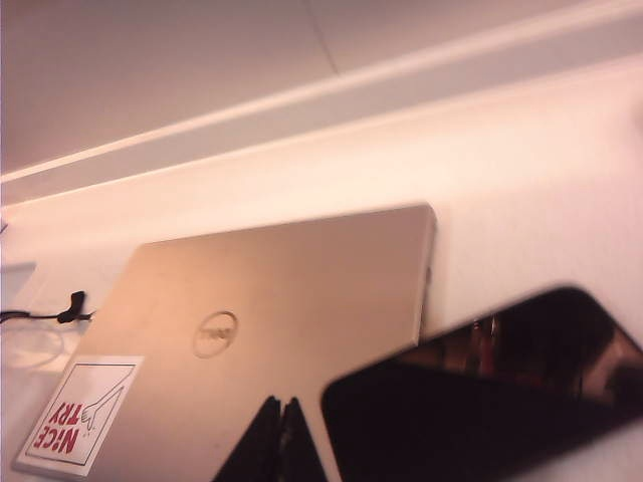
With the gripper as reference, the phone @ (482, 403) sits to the right.
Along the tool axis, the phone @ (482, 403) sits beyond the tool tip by 10.4 centimetres.
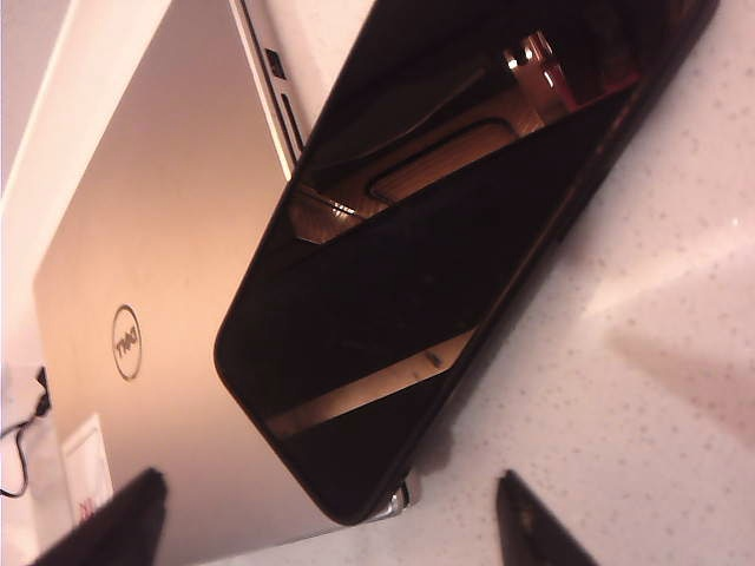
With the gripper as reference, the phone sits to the right.
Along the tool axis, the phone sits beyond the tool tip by 6.1 centimetres.
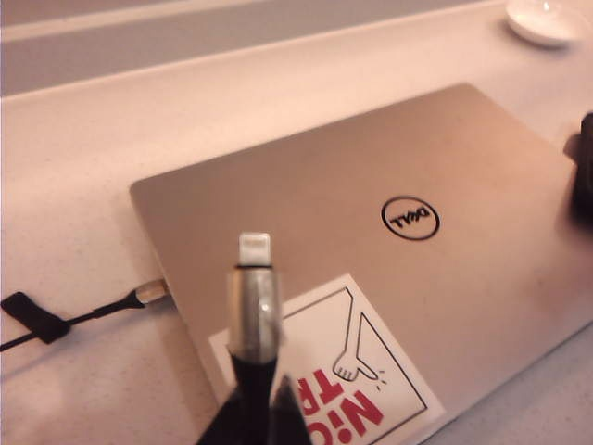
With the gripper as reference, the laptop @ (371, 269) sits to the right.
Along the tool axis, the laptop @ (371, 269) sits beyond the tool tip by 15.0 centimetres.
